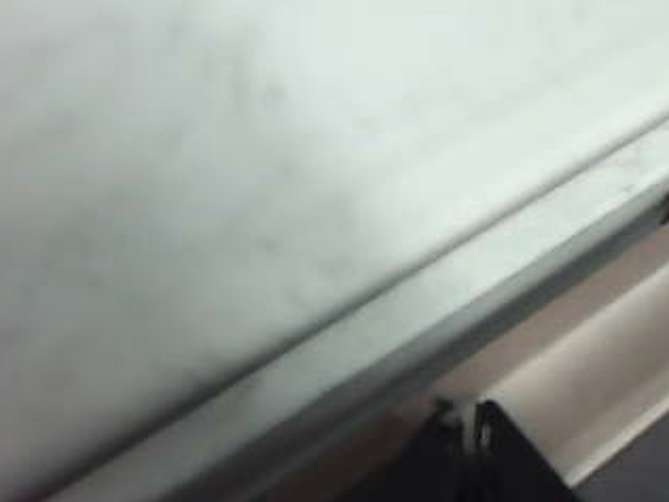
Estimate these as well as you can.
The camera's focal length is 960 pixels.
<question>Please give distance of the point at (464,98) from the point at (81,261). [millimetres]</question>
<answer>55 mm</answer>
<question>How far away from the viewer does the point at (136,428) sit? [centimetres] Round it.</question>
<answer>11 cm</answer>
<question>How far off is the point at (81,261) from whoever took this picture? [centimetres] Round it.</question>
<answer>12 cm</answer>
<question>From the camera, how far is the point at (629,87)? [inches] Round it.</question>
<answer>5 in</answer>
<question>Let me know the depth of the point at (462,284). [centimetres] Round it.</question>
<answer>12 cm</answer>
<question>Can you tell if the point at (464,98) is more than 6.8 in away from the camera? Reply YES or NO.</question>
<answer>NO</answer>
